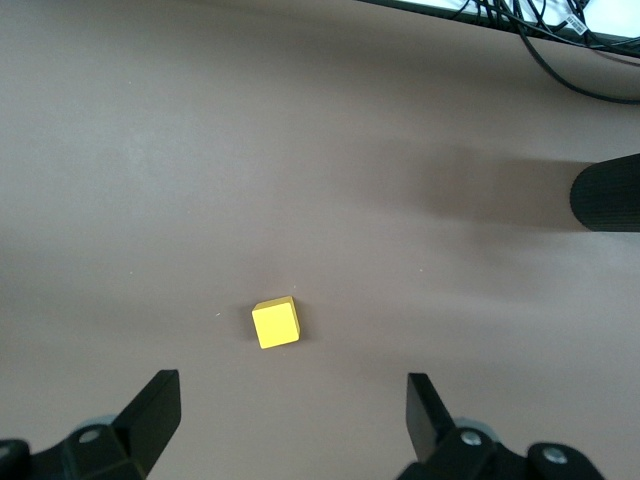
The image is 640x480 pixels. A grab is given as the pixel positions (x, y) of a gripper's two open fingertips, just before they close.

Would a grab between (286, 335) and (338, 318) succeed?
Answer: No

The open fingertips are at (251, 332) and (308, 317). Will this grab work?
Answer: Yes

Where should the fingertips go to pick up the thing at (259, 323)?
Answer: [[252, 325], [304, 312]]

